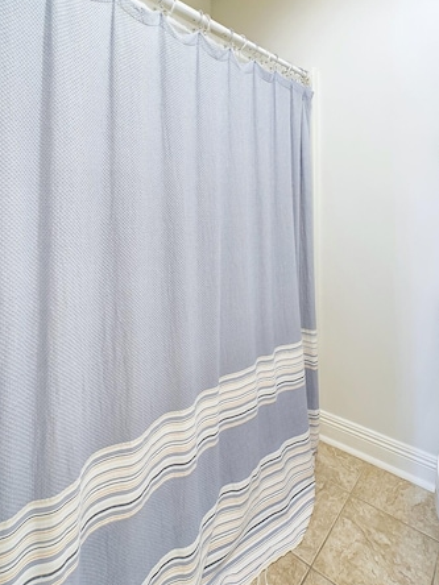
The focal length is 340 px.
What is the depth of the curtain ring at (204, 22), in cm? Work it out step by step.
Endpoints: (204, 12), (204, 33)
Physical size ≈ 6.4 cm
Size in the image = 33 - 12 = 21 px
Distance from the camera = focal length * physical size / size in the image = 340 * 6.4 / 21 = 103.6 cm
